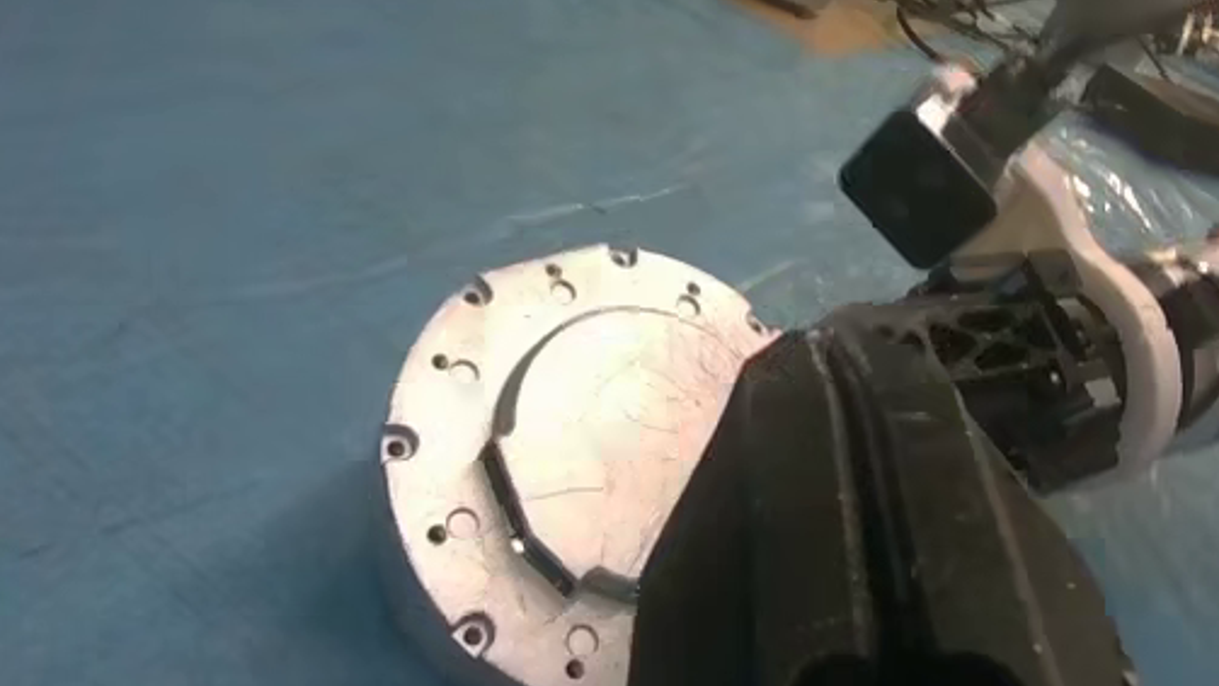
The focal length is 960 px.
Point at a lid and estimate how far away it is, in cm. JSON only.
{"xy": [590, 432], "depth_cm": 17.8}
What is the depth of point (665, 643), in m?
0.063
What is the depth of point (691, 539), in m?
0.069
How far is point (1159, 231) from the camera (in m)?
0.643
